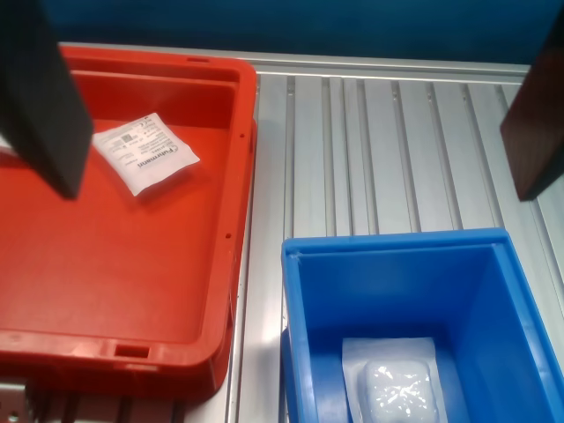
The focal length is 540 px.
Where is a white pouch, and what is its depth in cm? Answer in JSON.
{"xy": [397, 389], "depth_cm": 38.5}
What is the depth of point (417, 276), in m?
0.378
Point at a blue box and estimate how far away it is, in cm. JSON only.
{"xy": [493, 300], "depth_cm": 35.9}
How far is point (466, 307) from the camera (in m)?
0.400
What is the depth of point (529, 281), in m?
0.481
